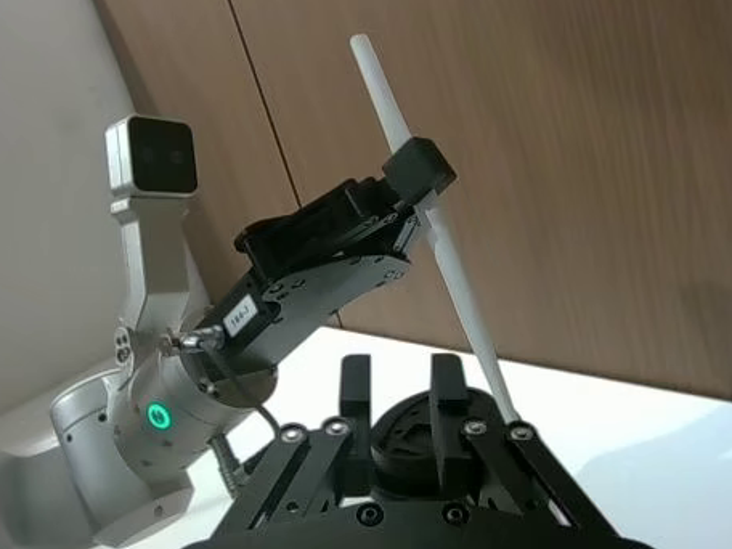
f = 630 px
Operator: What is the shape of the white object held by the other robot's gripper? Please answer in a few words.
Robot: Long, thin and rod-like.
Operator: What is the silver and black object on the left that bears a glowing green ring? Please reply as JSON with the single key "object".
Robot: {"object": "robot arm"}
Operator: Work out which of the spot at x=294, y=193 and the wooden wall at x=646, y=48 is closer to the camera.
Robot: wooden wall at x=646, y=48
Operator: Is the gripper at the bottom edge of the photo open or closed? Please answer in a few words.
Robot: It is open.
